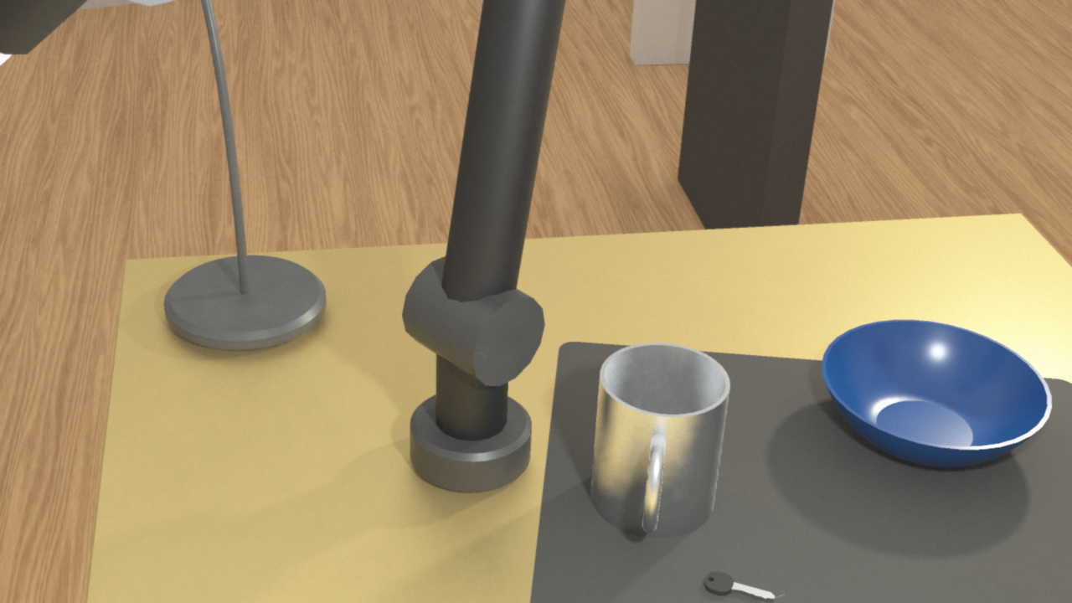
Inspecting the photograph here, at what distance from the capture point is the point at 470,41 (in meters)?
3.63

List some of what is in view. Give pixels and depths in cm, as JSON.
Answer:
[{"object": "key", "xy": [728, 585], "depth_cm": 96.6}, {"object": "bowl", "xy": [935, 391], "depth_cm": 116.1}]

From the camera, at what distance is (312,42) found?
3586 millimetres

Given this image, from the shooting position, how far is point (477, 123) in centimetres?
93.4

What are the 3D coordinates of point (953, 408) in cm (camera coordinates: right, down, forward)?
(32.6, 8.3, 114.8)

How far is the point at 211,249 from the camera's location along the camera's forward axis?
2.72 meters

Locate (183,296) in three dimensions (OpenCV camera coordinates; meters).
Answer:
(-0.292, -0.004, 1.215)

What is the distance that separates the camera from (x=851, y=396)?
1.14 m

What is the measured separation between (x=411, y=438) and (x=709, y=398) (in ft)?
0.70

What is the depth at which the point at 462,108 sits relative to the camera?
329.4 centimetres

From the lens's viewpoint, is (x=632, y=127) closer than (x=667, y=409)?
No

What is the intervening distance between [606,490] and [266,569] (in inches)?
9.25

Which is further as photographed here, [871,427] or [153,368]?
[153,368]

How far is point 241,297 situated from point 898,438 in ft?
1.77

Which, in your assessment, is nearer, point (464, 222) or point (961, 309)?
point (464, 222)

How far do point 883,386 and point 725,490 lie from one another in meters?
0.19

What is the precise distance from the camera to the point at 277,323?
3.893ft

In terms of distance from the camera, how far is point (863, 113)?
11.030ft
